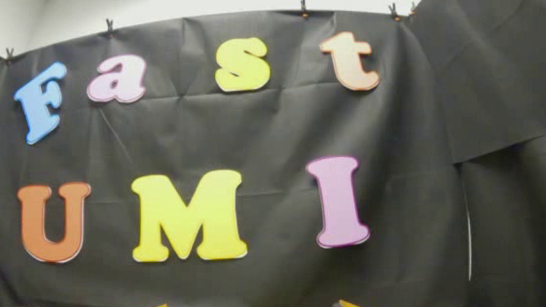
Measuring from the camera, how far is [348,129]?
1032 millimetres

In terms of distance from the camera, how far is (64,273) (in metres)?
0.801

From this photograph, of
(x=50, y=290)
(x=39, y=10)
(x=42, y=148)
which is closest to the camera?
(x=50, y=290)

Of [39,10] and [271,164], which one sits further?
[39,10]

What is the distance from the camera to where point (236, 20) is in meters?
1.233

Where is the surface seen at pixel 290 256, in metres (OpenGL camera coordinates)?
(0.055, -0.339, -0.865)

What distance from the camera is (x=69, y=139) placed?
983mm

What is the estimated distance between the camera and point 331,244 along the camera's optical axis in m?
0.875

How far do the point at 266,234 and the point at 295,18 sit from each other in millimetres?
1008

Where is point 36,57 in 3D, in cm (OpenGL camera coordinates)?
(-109.8, 56.3, -110.3)

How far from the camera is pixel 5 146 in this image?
0.951 metres

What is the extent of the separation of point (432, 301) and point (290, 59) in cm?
108.4

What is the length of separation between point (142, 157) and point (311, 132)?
57.4cm

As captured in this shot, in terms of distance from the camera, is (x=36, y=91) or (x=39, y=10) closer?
(x=36, y=91)

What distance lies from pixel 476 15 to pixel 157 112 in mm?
1157

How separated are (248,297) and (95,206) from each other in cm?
60.3

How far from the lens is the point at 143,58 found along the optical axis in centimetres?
113.6

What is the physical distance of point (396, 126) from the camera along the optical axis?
1.031 metres

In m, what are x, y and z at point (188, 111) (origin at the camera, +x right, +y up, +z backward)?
(-0.294, 0.171, -1.065)

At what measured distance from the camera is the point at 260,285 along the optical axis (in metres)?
0.831

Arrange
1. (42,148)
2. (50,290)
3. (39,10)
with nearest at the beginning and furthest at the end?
(50,290) < (42,148) < (39,10)

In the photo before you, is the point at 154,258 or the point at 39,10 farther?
the point at 39,10

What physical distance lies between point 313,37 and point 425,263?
1034mm
